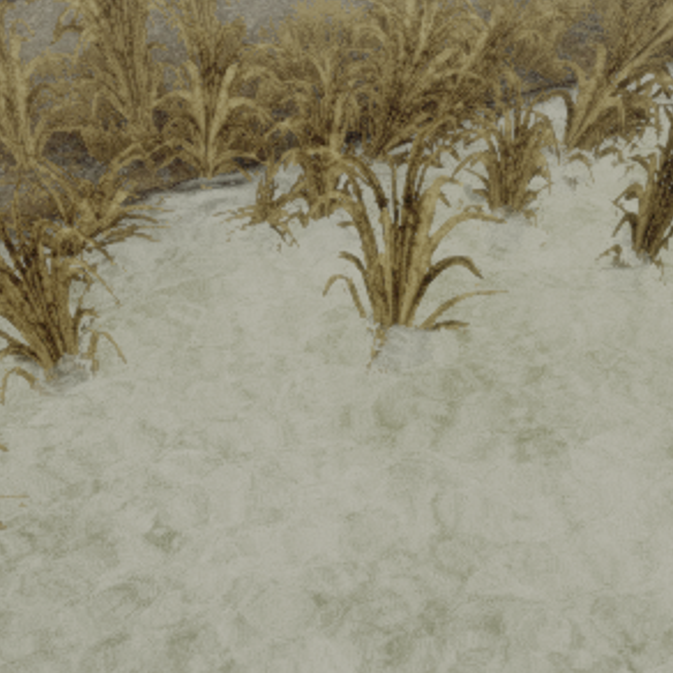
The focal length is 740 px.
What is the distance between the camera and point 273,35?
23.3 feet

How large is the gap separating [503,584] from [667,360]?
2153 mm

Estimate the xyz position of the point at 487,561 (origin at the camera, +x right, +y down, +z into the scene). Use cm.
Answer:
(87, 127, 416)

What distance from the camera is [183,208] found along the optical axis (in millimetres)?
5767

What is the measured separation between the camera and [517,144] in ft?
16.7

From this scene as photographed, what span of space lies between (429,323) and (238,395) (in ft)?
4.59

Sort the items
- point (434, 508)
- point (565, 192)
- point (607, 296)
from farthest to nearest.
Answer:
point (565, 192), point (607, 296), point (434, 508)

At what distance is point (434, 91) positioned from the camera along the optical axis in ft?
17.6

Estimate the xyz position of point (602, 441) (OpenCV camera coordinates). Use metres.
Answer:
(1.75, 0.68, 4.67)

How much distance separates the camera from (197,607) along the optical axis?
405cm

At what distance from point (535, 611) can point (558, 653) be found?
0.23 m

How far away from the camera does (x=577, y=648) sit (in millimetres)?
3803

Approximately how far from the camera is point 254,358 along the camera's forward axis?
5.30 m

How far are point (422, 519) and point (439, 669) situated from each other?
84 centimetres

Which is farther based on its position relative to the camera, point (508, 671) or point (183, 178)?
point (183, 178)

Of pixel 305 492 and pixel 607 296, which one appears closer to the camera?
pixel 305 492

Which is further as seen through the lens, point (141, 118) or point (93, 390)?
point (141, 118)

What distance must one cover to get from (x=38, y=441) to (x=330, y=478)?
1.83m

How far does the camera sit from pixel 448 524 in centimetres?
433

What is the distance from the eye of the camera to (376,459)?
4.67 metres

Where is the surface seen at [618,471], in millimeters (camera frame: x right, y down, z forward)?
(1788, 843, 4510)

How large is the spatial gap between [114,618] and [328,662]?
1.14 meters

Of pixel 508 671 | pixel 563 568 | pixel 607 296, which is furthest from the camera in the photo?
pixel 607 296
